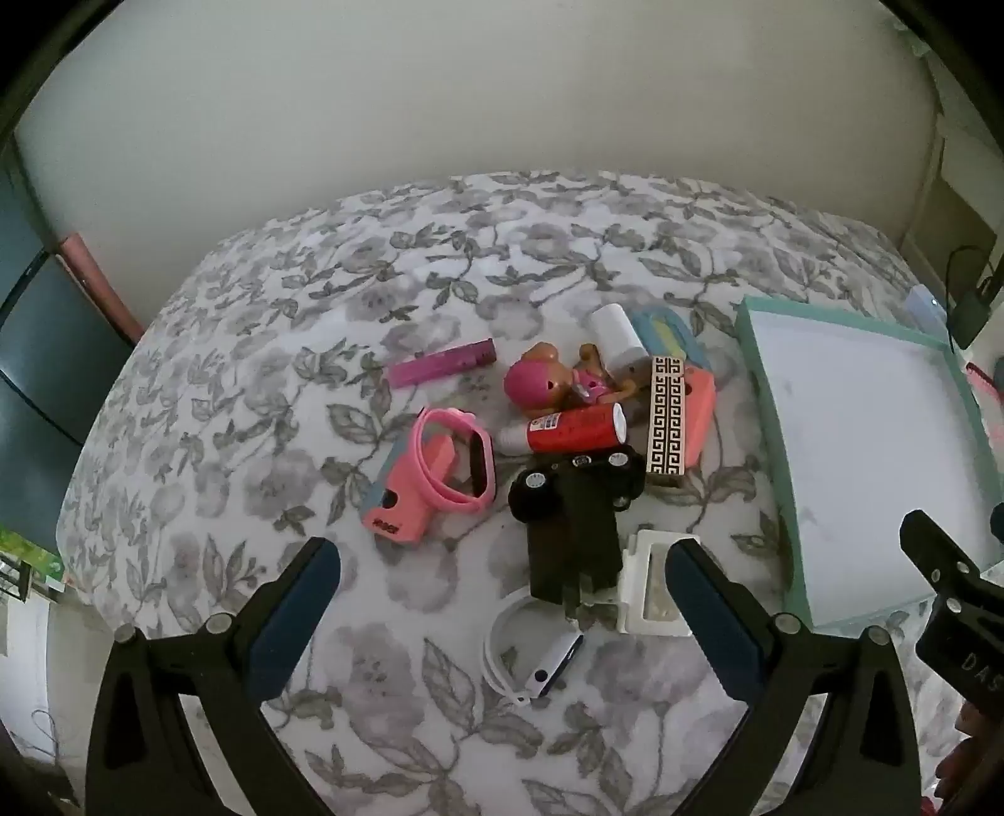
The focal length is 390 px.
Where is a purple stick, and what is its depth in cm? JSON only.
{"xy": [442, 362], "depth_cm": 27.5}
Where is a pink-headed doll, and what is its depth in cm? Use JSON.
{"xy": [552, 376], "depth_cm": 22.3}
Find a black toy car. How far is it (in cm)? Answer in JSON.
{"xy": [574, 482], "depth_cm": 18.2}
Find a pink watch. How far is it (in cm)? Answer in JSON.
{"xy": [451, 461], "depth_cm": 22.6}
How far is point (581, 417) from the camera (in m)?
0.202
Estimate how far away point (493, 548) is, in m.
0.209
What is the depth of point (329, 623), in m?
0.197
